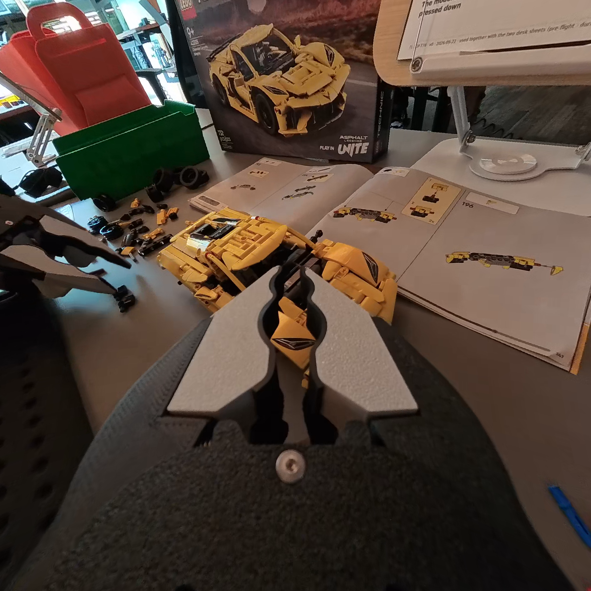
Distance from camera: which is greater, point (486, 258) or point (10, 125)?
Point (10, 125) is the more distant one.
Depth comparison between point (370, 381) and point (15, 260): which is farther?
Point (15, 260) is more distant.
Does point (313, 295) fall at a range of less than 5 centimetres from the camera? True or false?
False.
